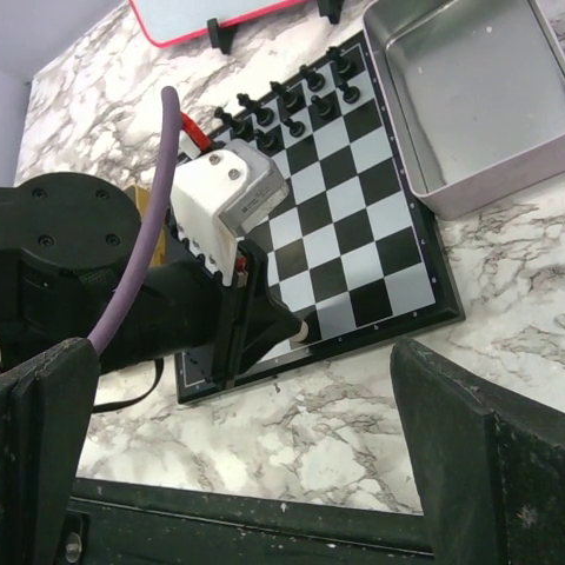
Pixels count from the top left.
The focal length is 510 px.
What distance is the board at (349, 238) from the robot's fingertips?
Options: 28.7cm | 15.3cm
Answer:
28.7cm
Q: how far are the fingertips from the silver metal tray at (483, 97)?
Options: 34.1cm | 18.6cm
Answer:
34.1cm
